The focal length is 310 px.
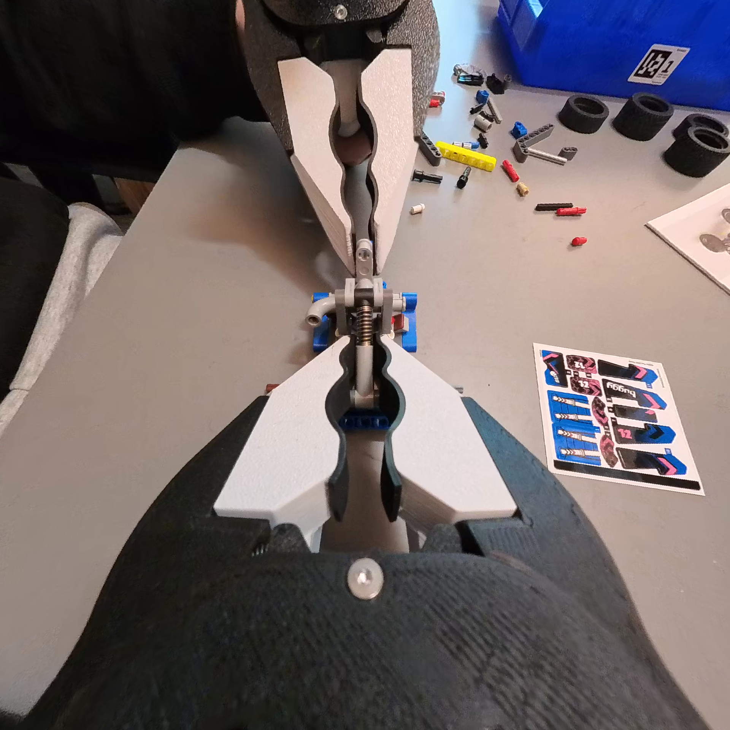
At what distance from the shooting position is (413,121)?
0.490 ft

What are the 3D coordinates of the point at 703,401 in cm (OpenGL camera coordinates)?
(20.8, -2.2, -18.8)

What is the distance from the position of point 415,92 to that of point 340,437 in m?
0.17

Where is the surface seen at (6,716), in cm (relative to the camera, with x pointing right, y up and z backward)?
(-12.5, -12.3, -10.7)

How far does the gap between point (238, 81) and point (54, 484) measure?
273 millimetres

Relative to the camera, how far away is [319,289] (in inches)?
7.80

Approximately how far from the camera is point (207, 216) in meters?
0.22

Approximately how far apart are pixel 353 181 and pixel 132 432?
0.754 feet

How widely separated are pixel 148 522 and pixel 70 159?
0.39m

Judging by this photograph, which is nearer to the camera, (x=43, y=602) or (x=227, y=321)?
(x=43, y=602)

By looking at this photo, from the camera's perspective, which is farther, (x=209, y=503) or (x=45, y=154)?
(x=45, y=154)

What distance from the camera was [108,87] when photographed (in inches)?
8.77

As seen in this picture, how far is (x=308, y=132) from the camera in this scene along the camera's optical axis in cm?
14.8

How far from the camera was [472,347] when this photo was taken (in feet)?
0.62

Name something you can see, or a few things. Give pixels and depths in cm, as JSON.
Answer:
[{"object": "booklet", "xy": [699, 237], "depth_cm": 25.2}, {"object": "blue bin", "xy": [612, 39], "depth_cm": 30.1}, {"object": "yellow beam", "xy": [466, 156], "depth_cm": 26.4}]

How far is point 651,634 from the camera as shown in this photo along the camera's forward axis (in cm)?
13.4

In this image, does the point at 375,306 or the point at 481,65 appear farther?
the point at 481,65

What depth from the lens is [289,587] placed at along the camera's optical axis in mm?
49
